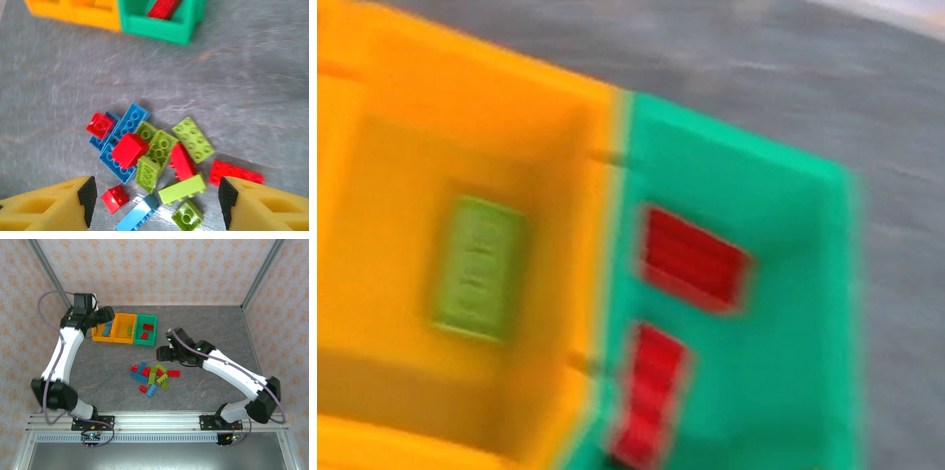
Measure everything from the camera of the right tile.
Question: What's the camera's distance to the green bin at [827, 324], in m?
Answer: 0.392

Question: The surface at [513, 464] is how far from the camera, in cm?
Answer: 33.4

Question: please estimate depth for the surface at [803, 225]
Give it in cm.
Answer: 42.4

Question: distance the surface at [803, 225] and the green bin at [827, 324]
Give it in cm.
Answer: 5.4

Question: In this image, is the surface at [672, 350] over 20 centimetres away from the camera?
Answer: Yes

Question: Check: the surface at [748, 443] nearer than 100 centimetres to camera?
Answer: Yes

